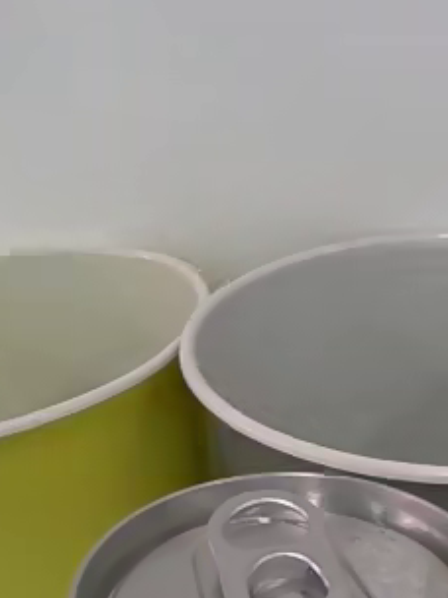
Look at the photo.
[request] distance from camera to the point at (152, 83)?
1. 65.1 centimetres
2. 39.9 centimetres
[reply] 2. 39.9 centimetres
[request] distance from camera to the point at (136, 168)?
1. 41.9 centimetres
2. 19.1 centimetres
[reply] 1. 41.9 centimetres
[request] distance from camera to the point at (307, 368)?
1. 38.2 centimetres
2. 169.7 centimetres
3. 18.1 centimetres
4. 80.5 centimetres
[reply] 1. 38.2 centimetres
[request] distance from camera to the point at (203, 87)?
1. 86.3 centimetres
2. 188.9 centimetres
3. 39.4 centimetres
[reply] 3. 39.4 centimetres
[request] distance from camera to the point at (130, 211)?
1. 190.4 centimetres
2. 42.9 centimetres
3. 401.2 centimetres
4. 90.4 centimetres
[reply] 2. 42.9 centimetres
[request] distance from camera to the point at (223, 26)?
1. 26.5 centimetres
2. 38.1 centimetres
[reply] 2. 38.1 centimetres
